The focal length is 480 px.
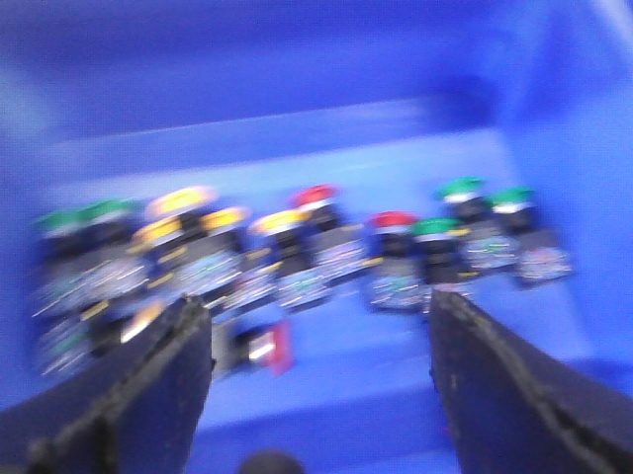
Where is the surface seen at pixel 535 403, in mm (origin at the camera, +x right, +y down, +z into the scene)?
(33, 28, 73)

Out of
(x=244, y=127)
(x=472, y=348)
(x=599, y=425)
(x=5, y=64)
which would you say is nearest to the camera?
(x=599, y=425)

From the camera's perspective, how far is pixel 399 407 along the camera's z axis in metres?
0.350

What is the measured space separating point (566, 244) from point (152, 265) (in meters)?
0.317

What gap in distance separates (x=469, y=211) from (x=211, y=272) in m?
0.205

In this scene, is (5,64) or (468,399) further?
(5,64)

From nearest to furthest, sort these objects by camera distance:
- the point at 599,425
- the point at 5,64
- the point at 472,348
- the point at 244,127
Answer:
1. the point at 599,425
2. the point at 472,348
3. the point at 5,64
4. the point at 244,127

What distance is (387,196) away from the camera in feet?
1.375

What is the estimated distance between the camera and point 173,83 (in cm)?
38.3

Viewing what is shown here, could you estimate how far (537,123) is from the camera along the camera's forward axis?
1.282 feet

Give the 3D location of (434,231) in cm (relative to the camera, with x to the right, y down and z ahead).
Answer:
(9.1, 1.3, 37.7)

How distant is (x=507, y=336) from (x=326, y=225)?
291mm

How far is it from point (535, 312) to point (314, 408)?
0.187 m

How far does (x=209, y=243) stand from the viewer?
336 mm

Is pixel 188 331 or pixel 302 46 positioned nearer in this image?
pixel 188 331

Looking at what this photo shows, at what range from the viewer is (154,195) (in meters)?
0.408

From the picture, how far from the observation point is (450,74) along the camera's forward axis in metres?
0.439

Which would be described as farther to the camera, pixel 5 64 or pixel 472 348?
pixel 5 64

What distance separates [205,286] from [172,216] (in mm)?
59

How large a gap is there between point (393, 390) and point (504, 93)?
0.882 ft

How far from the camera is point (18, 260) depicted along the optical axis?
329mm

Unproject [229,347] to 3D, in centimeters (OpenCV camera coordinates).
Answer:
(-6.0, 9.1, 33.6)

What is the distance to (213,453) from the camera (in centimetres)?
33.2
